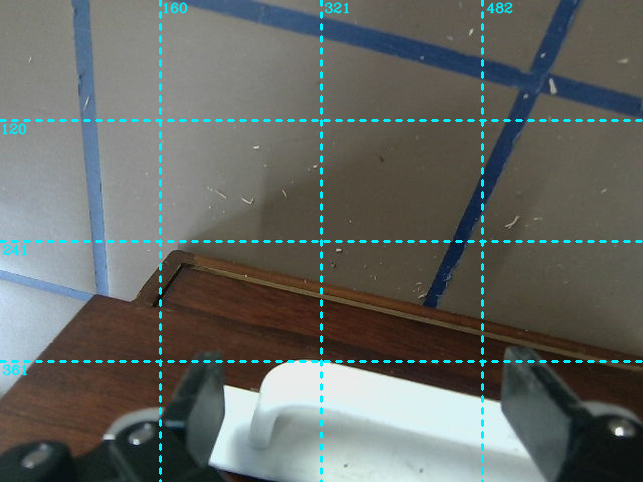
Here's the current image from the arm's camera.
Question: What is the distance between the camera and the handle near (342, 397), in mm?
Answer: 168 millimeters

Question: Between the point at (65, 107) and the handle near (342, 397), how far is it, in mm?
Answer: 241 millimeters

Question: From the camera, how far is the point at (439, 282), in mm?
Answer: 312 millimeters

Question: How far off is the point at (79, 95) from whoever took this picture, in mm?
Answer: 277 millimeters

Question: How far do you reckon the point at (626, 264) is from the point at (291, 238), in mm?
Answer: 207 millimeters

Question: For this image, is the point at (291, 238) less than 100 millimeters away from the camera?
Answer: no

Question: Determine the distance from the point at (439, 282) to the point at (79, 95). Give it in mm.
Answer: 250 millimeters

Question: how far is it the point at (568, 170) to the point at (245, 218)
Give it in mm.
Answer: 194 millimeters

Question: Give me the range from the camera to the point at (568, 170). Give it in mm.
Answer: 258 millimeters

